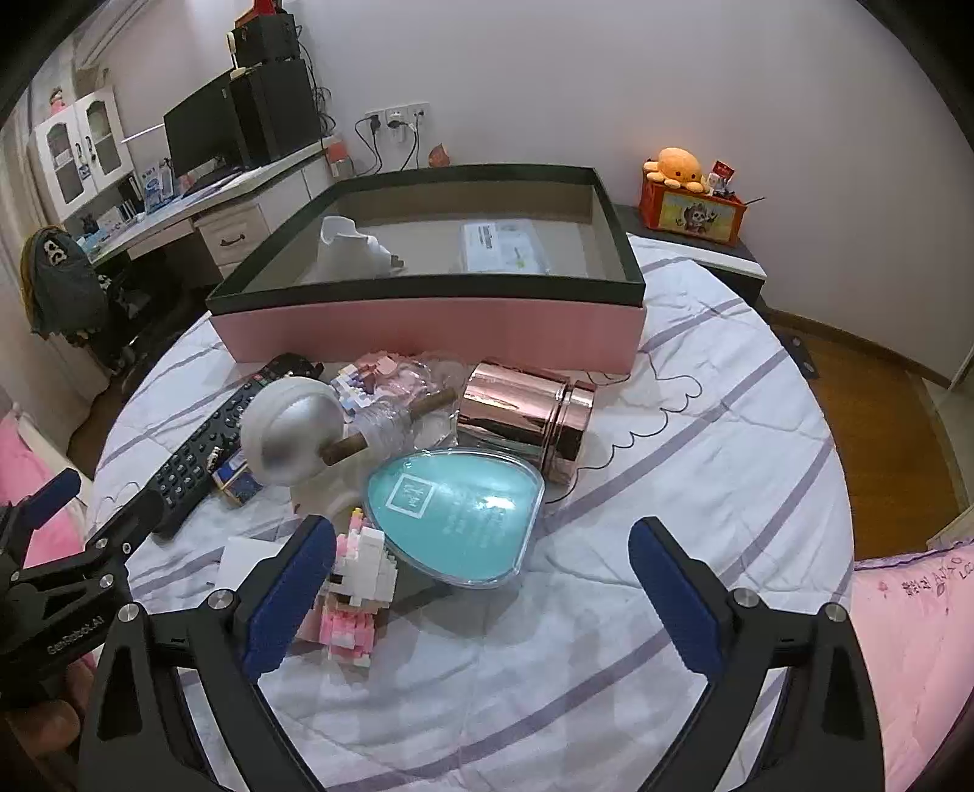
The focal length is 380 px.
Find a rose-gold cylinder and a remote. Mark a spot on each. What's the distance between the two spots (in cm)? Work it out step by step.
Rose-gold cylinder: at (525, 413), depth ≈ 14.6 cm
Remote: at (184, 479), depth ≈ 16.7 cm
Offset across the image ≈ 19.5 cm
Depth offset = 16.7 - 14.6 = 2.1 cm
Total distance = √(offset across the image² + depth offset²) = √(19.5² + 2.1²) = 19.6 cm
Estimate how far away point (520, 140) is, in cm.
102.0
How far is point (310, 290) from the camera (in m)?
0.19
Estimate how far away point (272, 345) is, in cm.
22.7
